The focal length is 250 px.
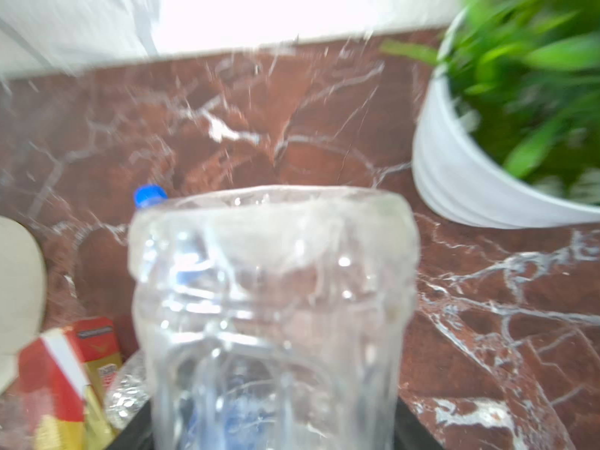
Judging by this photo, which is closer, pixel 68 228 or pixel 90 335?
pixel 90 335

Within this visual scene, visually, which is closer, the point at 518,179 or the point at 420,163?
the point at 518,179

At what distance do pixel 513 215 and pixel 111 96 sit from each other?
438 millimetres

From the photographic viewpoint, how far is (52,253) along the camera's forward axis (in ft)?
0.921

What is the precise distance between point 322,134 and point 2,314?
37.6 cm

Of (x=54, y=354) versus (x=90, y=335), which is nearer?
(x=54, y=354)

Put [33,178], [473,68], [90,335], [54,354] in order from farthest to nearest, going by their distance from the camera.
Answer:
[33,178]
[90,335]
[54,354]
[473,68]

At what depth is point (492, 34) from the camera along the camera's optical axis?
4.67 inches

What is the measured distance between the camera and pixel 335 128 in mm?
268

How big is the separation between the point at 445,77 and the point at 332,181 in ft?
0.422

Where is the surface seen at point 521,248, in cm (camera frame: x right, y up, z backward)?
(17.7, -1.8, -22.8)

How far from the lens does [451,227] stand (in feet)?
0.777

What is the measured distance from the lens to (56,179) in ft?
0.992

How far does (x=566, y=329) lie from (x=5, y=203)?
24.49 inches

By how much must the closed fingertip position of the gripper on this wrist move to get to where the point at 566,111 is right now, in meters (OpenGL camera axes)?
(0.120, 0.094, -0.024)

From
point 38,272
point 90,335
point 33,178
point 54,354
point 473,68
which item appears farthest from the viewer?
point 33,178

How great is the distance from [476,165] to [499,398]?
18.0 cm

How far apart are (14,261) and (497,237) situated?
1.587 feet

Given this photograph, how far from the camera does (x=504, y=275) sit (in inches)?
8.86

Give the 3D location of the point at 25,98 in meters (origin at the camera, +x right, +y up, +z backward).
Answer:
(-0.419, 0.182, -0.340)

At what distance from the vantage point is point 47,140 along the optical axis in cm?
31.8

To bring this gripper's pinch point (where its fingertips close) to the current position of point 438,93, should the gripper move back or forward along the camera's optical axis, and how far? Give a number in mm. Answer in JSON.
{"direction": "forward", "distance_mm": 48}

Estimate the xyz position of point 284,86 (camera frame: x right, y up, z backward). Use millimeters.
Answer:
(-19, 146, -286)

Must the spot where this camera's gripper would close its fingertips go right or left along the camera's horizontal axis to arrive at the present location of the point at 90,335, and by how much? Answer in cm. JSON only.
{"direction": "left", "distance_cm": 18.2}

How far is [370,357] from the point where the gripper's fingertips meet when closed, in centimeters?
9.7

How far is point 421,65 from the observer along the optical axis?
0.887ft

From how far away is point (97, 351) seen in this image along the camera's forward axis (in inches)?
8.31
